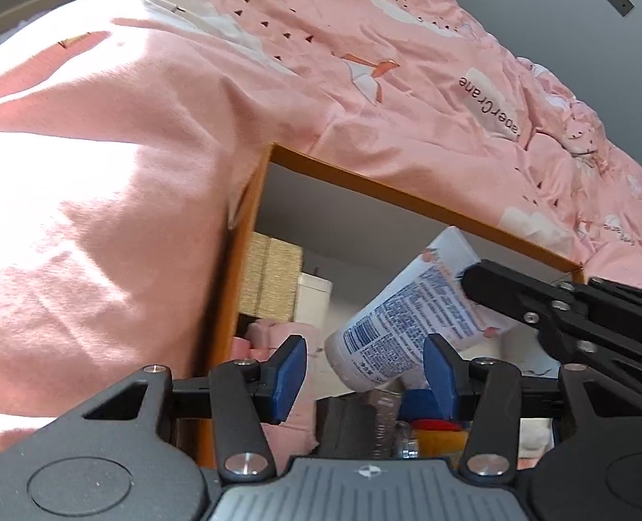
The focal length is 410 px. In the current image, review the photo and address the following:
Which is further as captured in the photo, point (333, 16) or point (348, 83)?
point (333, 16)

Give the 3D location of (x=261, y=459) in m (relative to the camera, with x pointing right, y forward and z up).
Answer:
(-0.011, 0.065, -0.034)

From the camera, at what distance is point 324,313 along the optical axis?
12.09 inches

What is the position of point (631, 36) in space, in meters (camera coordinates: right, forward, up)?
(1.518, 1.380, 1.127)

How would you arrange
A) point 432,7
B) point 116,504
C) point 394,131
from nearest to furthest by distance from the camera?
point 116,504 < point 394,131 < point 432,7

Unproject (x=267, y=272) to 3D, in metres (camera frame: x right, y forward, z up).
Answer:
(-0.035, 0.268, -0.008)

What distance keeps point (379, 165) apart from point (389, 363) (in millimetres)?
239

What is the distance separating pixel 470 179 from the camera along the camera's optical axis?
442 mm

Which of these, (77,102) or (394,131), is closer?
(77,102)

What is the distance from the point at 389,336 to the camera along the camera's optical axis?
0.703 feet

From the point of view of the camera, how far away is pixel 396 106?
1.723 feet

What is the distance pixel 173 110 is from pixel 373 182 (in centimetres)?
13.6

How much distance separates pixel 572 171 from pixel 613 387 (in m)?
0.770

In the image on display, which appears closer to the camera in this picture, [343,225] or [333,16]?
[343,225]

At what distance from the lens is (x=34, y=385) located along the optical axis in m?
0.121

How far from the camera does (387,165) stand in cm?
40.4

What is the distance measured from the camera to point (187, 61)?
0.251 m

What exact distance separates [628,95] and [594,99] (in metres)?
0.206

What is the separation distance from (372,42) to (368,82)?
117mm

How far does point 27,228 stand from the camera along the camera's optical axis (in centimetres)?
14.1

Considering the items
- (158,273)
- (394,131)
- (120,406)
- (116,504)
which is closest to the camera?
(116,504)

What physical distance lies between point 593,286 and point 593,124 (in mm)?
1118

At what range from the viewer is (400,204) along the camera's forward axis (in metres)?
0.279
